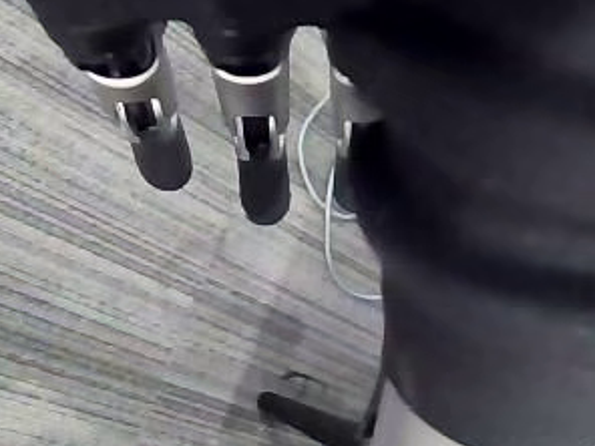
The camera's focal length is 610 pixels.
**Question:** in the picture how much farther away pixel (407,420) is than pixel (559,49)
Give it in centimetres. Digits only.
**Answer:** 2.7

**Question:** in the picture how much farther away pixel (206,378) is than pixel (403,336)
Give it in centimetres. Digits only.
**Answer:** 58.3

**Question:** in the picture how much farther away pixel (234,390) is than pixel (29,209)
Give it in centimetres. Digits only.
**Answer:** 10.0

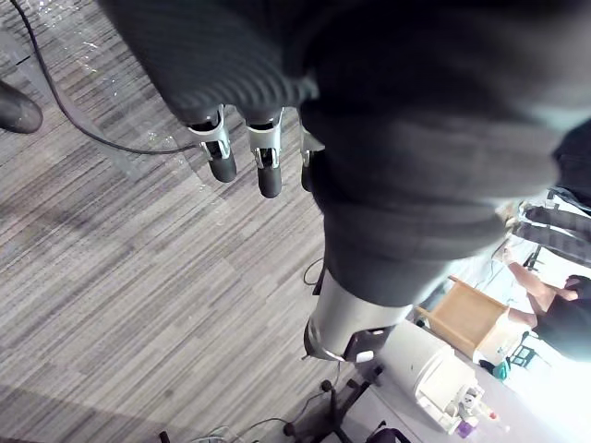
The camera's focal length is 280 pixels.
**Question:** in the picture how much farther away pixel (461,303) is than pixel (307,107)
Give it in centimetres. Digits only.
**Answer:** 186.6

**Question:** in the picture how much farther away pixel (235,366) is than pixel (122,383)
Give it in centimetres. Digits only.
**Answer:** 28.9

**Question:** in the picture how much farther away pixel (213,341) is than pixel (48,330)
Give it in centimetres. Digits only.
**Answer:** 34.4

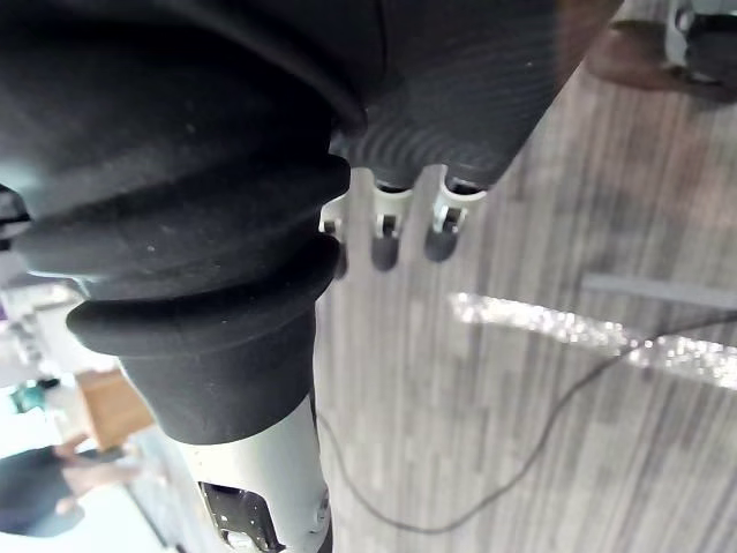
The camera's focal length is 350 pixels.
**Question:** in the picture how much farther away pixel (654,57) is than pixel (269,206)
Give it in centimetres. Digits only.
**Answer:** 45.1

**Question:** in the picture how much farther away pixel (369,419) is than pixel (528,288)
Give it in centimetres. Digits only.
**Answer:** 38.4

